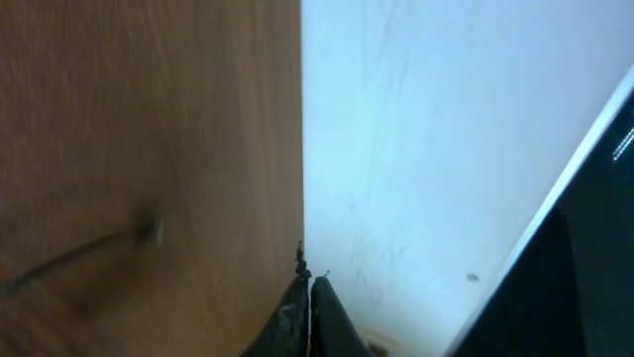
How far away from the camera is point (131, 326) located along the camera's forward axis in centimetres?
30.1

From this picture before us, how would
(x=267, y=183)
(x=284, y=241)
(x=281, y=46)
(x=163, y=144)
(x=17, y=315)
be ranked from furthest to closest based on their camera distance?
(x=284, y=241)
(x=267, y=183)
(x=281, y=46)
(x=163, y=144)
(x=17, y=315)

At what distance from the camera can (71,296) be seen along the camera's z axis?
0.24 metres

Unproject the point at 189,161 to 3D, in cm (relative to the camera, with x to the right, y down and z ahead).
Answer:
(-12.4, -1.7, 31.1)

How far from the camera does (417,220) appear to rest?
0.55 meters

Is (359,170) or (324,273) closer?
(359,170)

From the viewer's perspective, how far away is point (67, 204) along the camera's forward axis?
215mm

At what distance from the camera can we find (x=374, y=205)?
22.26 inches

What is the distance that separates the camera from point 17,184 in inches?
7.30

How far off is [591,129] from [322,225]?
1.477 feet

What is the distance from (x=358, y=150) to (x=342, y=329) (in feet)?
1.49

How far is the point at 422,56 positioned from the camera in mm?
386

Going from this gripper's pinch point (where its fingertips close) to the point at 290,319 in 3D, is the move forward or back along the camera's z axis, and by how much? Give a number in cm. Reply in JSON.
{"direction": "back", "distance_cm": 2.8}

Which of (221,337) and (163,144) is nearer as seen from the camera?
(163,144)

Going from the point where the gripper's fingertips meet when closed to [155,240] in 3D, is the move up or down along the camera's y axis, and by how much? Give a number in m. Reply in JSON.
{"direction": "down", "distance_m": 0.023}

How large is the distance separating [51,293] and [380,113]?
0.40 meters

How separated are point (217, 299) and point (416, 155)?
0.34 meters

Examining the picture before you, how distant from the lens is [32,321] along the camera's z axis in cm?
21.6

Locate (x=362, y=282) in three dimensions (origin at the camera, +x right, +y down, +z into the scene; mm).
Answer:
(99, 230, 719)

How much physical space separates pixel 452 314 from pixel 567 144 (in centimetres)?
42.4

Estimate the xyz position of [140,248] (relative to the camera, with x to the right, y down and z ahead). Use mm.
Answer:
(-158, 61, 284)

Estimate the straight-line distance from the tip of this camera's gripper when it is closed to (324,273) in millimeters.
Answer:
694

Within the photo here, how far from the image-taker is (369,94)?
44.4 cm

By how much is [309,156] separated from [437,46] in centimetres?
26.9

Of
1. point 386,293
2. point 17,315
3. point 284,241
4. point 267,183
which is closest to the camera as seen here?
point 17,315

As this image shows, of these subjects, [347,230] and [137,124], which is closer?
[137,124]

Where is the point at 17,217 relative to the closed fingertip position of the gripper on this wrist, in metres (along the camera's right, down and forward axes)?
(-0.178, -0.011, 0.095)
